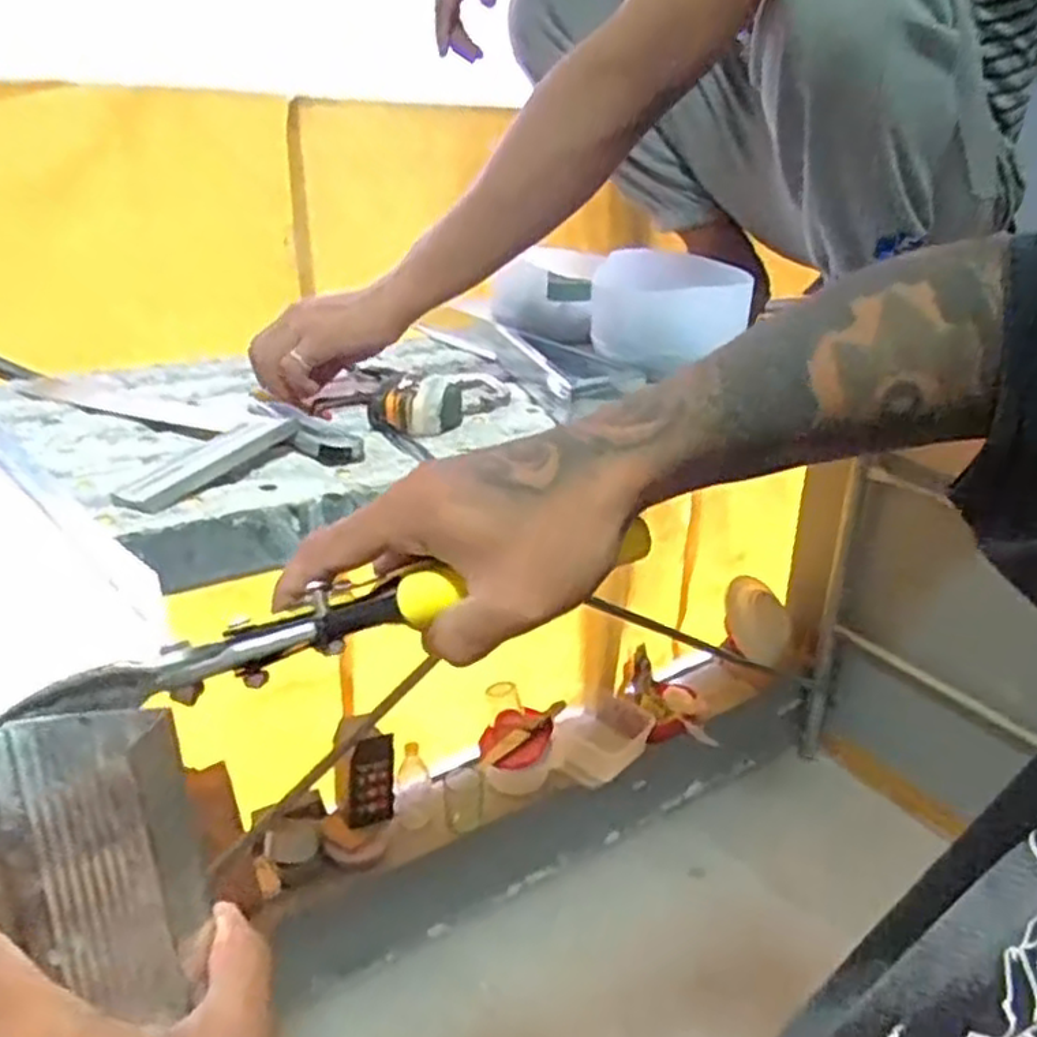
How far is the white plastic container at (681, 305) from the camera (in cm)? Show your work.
Endpoints: (589, 308), (751, 308)
Real size ≈ 15.8 cm
Size in pixels = 751 - 589 = 162 px
Focal length ≈ 860 px
Distance from the camera = focal length × real size / size in pixels = 860 × 15.8 / 162 = 83.9 cm
